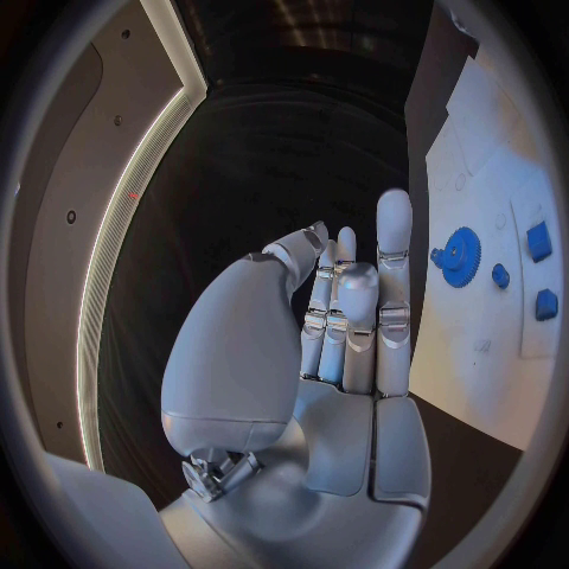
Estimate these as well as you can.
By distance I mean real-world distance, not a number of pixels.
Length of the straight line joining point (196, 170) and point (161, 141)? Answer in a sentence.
Between point (196, 170) and point (161, 141), the distance is 524 millimeters.
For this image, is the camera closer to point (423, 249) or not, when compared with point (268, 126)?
Yes.
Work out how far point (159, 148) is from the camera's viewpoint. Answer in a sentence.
The depth of point (159, 148) is 812 millimeters.
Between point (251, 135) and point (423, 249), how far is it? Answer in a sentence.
The Euclidean distance from point (423, 249) to point (251, 135) measures 900 millimeters.
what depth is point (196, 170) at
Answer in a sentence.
The z-distance from the camera to point (196, 170) is 762 millimeters.
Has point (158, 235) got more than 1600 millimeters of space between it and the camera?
No.
